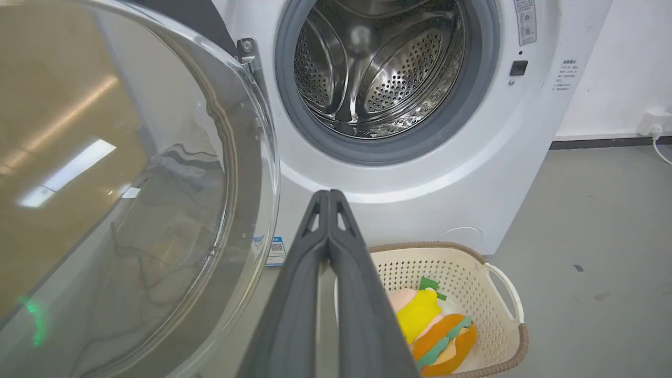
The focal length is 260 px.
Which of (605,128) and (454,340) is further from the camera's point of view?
(605,128)

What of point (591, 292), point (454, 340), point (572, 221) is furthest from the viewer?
point (572, 221)

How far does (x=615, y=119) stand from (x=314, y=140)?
4.110 feet

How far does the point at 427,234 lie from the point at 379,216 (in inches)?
5.11

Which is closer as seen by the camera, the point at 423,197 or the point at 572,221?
the point at 423,197

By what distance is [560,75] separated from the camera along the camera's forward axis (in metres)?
0.368

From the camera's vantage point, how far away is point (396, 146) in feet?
1.583

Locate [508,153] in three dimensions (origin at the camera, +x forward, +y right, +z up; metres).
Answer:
(0.455, 0.317, 0.054)

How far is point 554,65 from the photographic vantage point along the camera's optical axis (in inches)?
14.17

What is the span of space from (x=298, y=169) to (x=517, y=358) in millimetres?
456

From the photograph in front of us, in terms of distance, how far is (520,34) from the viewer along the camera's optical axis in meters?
0.353

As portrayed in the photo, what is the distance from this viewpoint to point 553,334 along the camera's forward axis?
0.505 meters

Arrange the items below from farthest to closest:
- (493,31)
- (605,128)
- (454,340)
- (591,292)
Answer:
(605,128)
(591,292)
(454,340)
(493,31)

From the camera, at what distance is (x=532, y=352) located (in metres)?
0.485

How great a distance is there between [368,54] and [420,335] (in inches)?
27.05

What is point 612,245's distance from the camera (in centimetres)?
65.3

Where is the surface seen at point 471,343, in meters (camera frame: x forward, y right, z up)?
(0.454, 0.251, -0.291)

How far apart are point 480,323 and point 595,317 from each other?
0.294 meters

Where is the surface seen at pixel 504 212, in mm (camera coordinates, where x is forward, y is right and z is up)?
(546, 372, -64)

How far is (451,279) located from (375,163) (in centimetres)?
30.9

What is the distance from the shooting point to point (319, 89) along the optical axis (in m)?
0.771

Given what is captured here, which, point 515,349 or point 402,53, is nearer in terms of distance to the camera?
point 515,349

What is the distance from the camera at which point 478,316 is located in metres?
0.491
